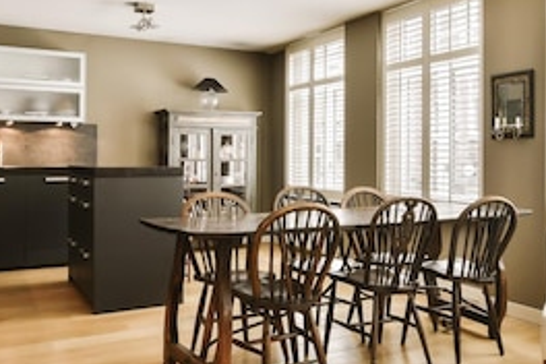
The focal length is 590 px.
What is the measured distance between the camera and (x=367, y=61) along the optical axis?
596 cm

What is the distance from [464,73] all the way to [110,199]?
2.96 metres

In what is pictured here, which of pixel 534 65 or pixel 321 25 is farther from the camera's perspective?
pixel 321 25

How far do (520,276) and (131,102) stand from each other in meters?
4.96

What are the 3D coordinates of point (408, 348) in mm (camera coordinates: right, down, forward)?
(856, 1034, 3611)

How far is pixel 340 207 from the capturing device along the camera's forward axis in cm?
416

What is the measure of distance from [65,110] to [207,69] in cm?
184

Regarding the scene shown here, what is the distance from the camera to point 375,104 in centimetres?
580

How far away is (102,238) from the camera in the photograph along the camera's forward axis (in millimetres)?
4386

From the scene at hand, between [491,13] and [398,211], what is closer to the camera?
[398,211]

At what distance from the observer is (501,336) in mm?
3737

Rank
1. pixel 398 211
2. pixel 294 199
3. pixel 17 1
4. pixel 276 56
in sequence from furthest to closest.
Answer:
pixel 276 56 → pixel 17 1 → pixel 294 199 → pixel 398 211

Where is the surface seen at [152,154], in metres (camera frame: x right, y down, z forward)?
(-1.45, -0.35, 7.43)

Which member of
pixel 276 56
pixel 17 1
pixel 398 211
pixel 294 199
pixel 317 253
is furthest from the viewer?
pixel 276 56

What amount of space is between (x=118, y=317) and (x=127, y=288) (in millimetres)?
243

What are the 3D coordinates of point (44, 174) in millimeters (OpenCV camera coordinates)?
(-2266, -77, 6175)

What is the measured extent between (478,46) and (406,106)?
3.24ft

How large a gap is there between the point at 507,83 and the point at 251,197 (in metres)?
3.99

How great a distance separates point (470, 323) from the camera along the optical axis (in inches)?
165

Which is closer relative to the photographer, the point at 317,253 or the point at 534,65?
the point at 317,253

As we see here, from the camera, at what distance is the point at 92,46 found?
23.4ft

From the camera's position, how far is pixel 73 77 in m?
6.91

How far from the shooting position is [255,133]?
7585 millimetres
